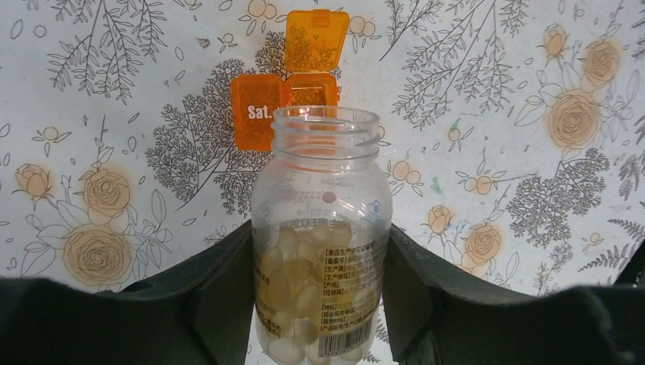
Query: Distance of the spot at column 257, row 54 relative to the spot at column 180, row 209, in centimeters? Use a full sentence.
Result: The real-world distance between the spot at column 180, row 209 and the spot at column 257, row 54 is approximately 10.5 centimeters.
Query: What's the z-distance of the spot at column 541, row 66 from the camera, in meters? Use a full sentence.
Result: From the lens, the spot at column 541, row 66 is about 0.217 meters away.
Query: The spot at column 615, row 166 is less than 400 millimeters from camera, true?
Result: Yep
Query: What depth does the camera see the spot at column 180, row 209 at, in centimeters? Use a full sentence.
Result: The distance from the camera to the spot at column 180, row 209 is 20.2 centimeters.
